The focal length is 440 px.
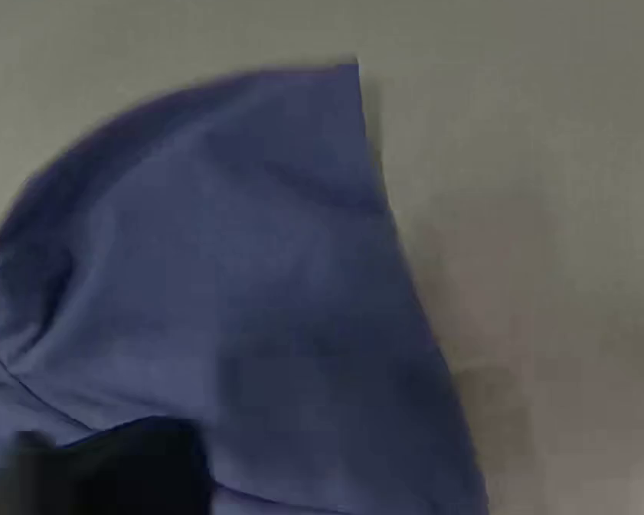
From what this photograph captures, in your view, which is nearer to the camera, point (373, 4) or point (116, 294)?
point (116, 294)

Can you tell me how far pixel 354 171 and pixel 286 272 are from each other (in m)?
0.050

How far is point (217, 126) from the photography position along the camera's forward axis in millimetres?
202

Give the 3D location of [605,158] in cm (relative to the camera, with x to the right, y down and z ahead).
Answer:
(11.2, -3.9, 14.5)

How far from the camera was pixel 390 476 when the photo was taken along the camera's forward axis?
4.72 inches

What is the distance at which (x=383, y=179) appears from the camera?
0.171m

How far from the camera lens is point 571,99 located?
0.537ft

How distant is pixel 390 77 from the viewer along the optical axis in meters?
0.199

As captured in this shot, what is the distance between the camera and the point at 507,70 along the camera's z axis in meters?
0.183

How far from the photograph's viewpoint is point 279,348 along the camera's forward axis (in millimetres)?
151

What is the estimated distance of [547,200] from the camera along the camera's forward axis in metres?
0.145

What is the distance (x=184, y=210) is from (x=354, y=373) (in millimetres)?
104

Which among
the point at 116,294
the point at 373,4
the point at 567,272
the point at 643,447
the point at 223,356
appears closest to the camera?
the point at 643,447

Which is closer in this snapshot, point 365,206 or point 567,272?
point 567,272

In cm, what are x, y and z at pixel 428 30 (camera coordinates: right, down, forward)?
(5.3, -12.5, 21.3)

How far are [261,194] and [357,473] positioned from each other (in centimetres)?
11.1

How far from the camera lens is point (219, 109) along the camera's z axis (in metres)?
0.207

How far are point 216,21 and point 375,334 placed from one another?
0.253 m

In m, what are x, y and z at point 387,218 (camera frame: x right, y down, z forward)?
(0.024, -0.015, 0.161)

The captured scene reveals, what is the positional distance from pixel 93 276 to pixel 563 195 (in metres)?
0.202

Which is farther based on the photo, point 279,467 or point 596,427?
point 279,467

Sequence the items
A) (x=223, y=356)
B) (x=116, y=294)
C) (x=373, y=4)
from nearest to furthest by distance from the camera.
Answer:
(x=223, y=356)
(x=116, y=294)
(x=373, y=4)

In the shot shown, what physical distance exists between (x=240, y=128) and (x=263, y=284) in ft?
0.258
